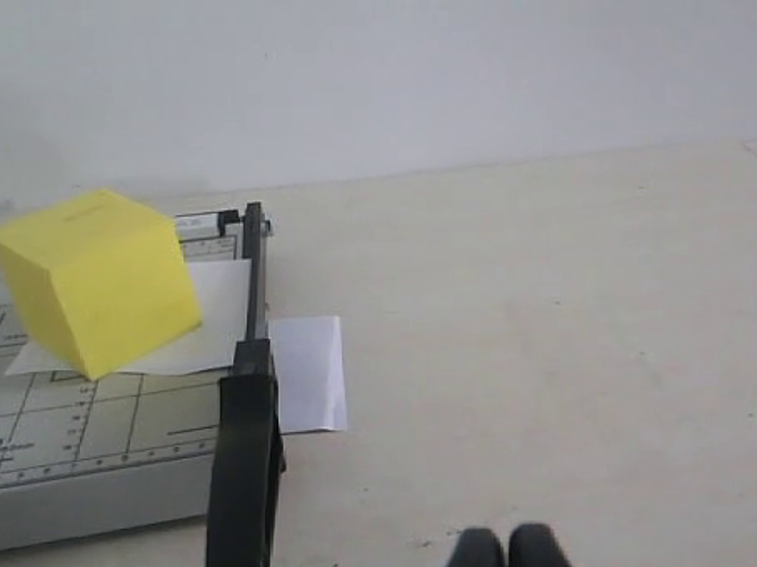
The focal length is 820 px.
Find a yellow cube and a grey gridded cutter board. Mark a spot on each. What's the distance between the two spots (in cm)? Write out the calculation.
Yellow cube: at (92, 265), depth ≈ 37.0 cm
Grey gridded cutter board: at (77, 457), depth ≈ 34.6 cm
Difference across the image ≈ 8.3 cm
Depth difference = 37.0 − 34.6 = 2.4 cm
Total distance = √(difference across the image² + depth difference²) = √(8.3² + 2.4²) = 8.6 cm
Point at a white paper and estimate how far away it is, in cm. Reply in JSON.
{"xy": [222, 282], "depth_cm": 45.8}
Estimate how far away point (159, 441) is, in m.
0.35
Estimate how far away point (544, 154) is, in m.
0.69
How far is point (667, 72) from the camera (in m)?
0.67
